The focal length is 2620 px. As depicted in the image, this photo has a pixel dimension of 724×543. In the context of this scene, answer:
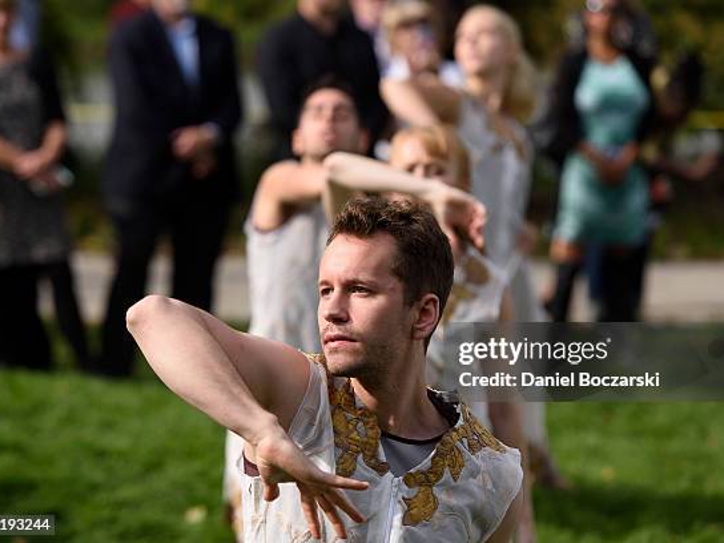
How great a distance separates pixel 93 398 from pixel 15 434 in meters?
1.13

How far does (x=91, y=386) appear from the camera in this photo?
13.2 meters

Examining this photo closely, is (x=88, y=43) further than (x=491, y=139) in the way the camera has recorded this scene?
Yes

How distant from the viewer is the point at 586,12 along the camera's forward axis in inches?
602

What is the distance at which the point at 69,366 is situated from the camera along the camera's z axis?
14.6 m

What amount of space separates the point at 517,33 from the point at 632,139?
4551mm

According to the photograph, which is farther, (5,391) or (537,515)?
(5,391)

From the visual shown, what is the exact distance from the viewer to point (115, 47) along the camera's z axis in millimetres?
14253

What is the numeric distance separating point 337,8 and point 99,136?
51.6 ft

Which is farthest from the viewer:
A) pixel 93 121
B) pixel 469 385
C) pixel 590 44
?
pixel 93 121

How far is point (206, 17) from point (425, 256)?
966 centimetres

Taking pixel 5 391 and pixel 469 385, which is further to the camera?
pixel 5 391

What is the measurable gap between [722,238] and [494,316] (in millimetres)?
15631

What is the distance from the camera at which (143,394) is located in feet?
42.9

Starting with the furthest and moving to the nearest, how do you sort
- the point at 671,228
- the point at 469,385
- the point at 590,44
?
the point at 671,228 > the point at 590,44 > the point at 469,385

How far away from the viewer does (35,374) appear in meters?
13.7

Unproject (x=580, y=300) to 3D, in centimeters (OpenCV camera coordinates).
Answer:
(156, 20, 1867)

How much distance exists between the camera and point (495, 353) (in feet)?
26.7

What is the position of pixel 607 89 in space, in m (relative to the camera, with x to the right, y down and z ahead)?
(1.42, -1.05, 15.13)

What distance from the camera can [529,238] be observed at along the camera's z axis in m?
10.8

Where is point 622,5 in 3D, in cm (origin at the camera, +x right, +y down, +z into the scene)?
(151, -154, 1522)

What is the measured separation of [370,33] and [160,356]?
10658 millimetres

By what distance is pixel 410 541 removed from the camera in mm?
5123
